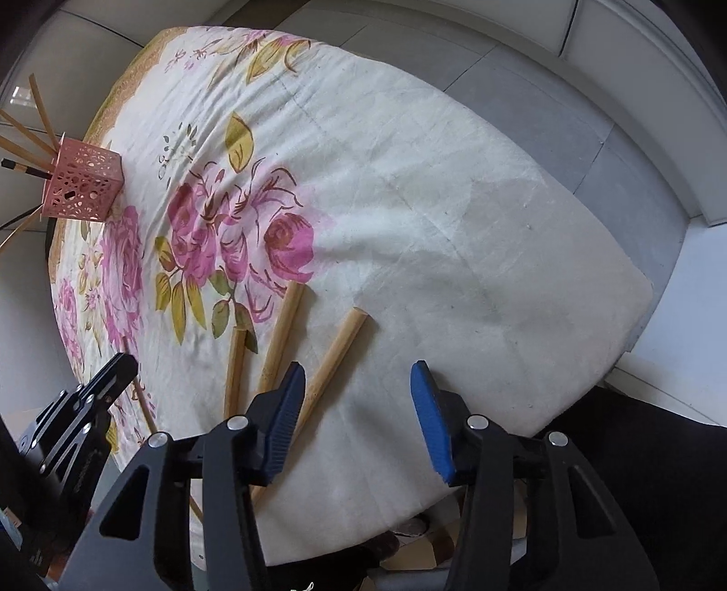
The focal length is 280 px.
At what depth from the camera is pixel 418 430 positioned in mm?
125

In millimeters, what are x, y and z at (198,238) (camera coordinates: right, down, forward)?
(-111, -43, 168)

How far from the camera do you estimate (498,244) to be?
0.360 feet

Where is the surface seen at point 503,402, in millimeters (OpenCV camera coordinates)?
(67, 47, 112)

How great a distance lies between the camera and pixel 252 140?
152mm

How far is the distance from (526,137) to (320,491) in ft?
1.838

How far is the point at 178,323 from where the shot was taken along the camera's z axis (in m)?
0.179

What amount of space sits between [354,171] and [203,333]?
0.462ft

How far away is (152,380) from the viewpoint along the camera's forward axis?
7.77 inches

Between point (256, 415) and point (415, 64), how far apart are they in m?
0.633

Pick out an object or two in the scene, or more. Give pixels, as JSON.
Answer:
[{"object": "holder", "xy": [84, 186]}]

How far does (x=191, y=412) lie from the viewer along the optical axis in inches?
7.05

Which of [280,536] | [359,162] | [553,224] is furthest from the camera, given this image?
[280,536]

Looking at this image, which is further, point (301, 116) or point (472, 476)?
point (301, 116)

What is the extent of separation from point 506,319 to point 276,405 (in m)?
0.099

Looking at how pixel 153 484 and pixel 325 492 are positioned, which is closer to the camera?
pixel 153 484

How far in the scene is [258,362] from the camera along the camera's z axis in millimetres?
154

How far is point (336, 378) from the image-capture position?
5.43 inches
